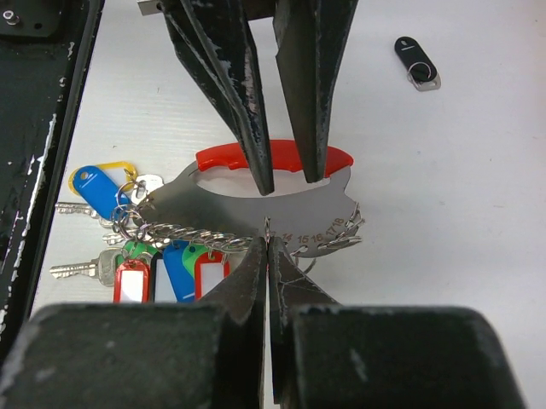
depth order the grey numbered metal plate at (289,204) vs the small black fob at (418,61) - farther:
small black fob
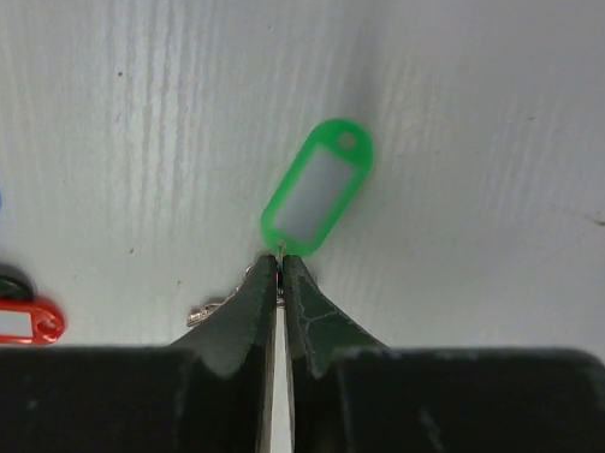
depth order the green tag at (316,189) vs the spot at (167,387) - farther:
green tag at (316,189)
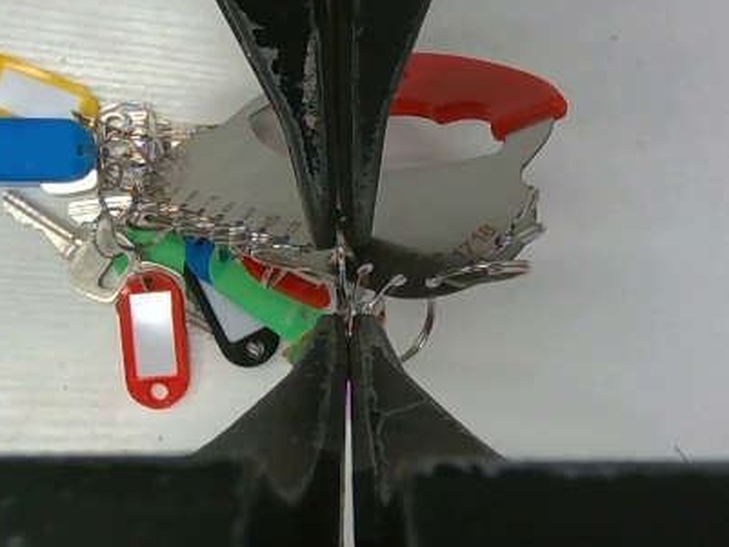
depth order the spot at (200,311) vs the red curved strap at (479,91) - farther:
spot at (200,311)
